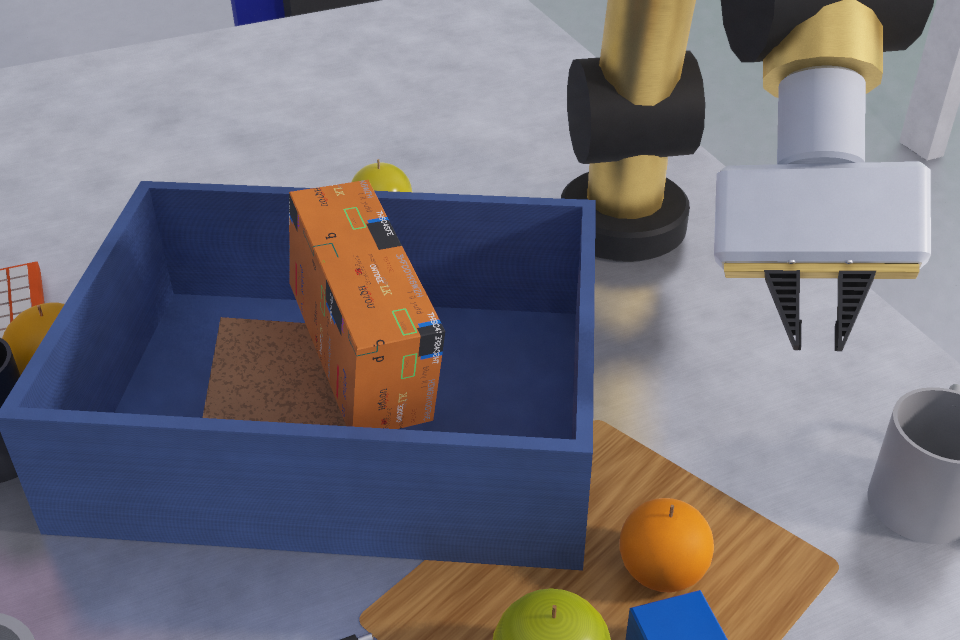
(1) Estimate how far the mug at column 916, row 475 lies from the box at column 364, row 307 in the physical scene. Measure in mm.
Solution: 403 mm
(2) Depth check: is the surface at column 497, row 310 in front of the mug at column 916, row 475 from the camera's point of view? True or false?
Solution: false
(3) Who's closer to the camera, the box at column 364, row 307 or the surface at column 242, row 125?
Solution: the box at column 364, row 307
